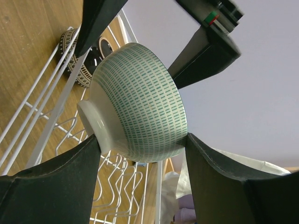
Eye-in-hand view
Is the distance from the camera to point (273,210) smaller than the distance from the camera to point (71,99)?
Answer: Yep
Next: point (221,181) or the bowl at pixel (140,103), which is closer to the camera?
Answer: Point (221,181)
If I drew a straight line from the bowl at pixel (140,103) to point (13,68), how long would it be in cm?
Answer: 22.6cm
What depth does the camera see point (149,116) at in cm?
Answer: 12.6cm
